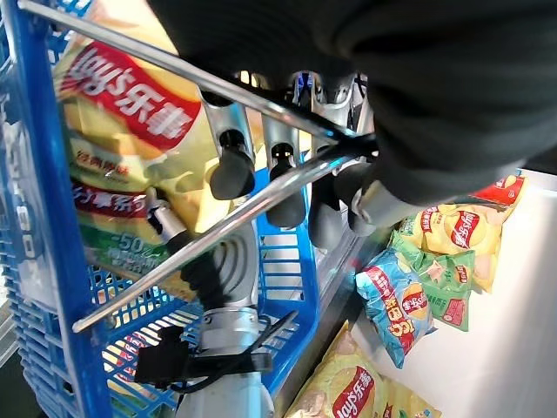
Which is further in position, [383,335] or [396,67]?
[383,335]

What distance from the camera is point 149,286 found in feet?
0.455

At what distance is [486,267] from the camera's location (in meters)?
0.633

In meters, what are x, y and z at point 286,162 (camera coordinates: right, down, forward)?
(0.001, -0.029, 0.126)

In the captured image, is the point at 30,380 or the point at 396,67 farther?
the point at 30,380

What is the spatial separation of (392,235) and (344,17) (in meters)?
0.751

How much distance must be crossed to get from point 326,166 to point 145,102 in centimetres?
17.1

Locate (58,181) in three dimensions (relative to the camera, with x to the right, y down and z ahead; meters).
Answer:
(-0.132, -0.025, 0.159)

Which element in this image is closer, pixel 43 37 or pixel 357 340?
pixel 43 37

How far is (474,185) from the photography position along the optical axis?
68 millimetres

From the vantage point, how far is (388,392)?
56.7 cm

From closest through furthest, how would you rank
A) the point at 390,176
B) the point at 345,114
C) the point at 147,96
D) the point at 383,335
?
the point at 390,176, the point at 345,114, the point at 147,96, the point at 383,335

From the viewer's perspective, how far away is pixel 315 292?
0.408 meters

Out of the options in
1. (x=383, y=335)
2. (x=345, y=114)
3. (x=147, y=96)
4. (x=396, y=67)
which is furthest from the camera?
(x=383, y=335)

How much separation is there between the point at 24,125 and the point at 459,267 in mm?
750

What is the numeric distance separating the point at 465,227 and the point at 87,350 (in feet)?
2.428

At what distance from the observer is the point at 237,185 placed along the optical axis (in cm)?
11.7

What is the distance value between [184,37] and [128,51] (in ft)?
0.109

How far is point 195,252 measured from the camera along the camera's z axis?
0.388ft

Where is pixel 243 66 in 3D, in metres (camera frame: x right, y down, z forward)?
(-0.012, -0.046, 0.079)

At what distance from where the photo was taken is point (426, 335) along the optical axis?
2.088 feet

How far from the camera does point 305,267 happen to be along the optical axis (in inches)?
16.05

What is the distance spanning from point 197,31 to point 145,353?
0.243 meters
